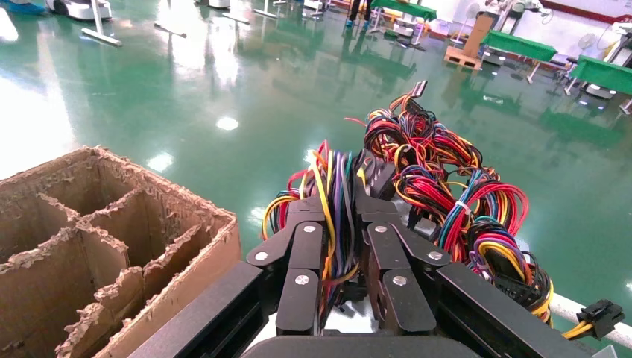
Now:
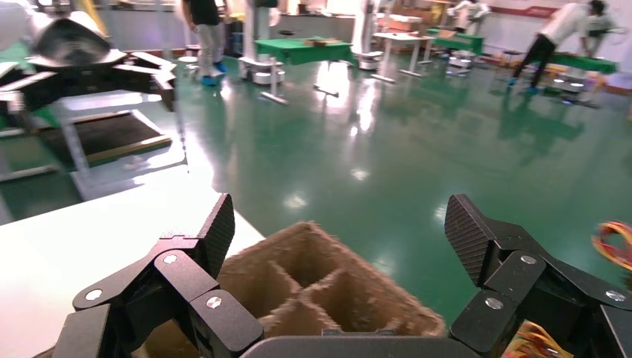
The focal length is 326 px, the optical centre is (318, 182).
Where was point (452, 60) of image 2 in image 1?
[306, 1]
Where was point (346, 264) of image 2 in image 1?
[141, 184]
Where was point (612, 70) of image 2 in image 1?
[432, 17]
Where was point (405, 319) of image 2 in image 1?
[202, 224]
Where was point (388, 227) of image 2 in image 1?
[249, 169]
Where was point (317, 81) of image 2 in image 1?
[158, 19]
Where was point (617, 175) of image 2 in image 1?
[436, 106]
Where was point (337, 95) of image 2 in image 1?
[184, 35]
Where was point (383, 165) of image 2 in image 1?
[241, 108]
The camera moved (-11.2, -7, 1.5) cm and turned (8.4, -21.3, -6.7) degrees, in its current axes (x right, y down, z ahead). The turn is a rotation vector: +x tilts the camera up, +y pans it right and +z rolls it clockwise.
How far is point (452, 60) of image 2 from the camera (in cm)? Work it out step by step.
Same point in image 1: (306, 1)
Lens distortion: small
Without the rotation = (306, 1) rotated by (-8.4, 21.3, 6.7) degrees = (447, 57)
Shift in x = 447 - 452 = -5 px, too small to triangulate
Depth by eye ≈ 674.2 cm
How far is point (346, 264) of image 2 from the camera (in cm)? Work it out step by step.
Same point in image 1: (141, 184)
Lens distortion: small
Without the rotation = (141, 184) rotated by (-8.4, 21.3, 6.7) degrees = (274, 218)
Shift in x = 274 - 346 = -72 px
Pixels from centre = 274 - 318 = -44 px
Depth = (focal length × move right - pixels from centre × move ahead) / shift = (326 × (-11.2) - (-44) × 1.5) / (-72) = (-3651.2 - (-66)) / (-72) = -3585.2 / (-72) = 49.8 cm
